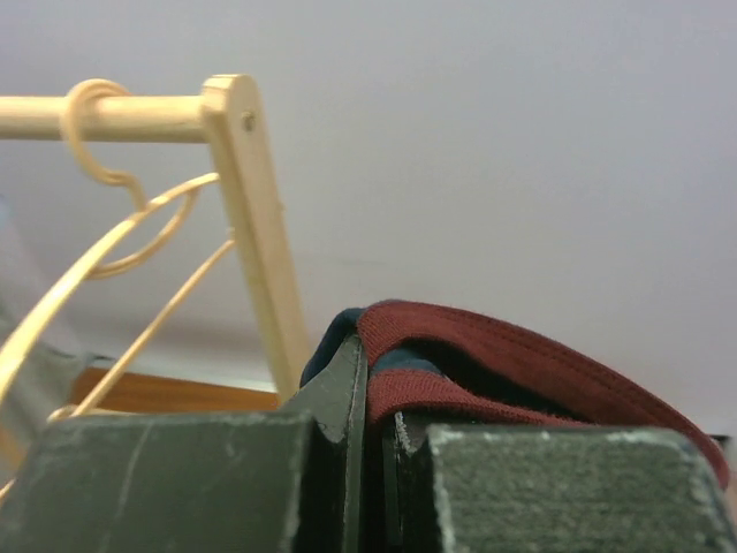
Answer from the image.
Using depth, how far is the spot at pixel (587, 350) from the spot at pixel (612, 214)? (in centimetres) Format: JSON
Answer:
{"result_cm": 22.5}
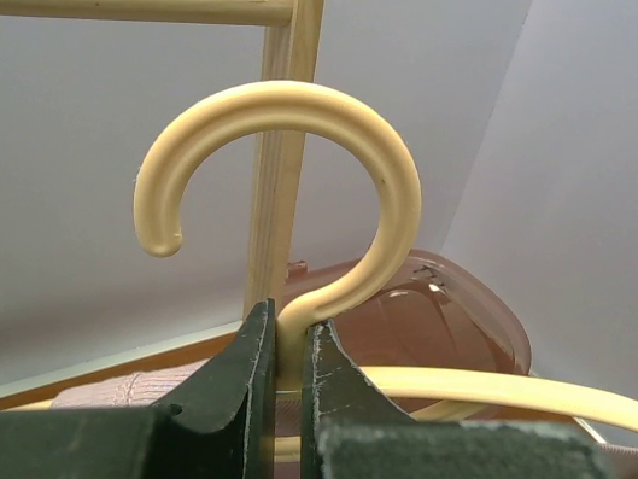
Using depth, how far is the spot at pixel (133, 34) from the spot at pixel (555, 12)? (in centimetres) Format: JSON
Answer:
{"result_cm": 63.4}
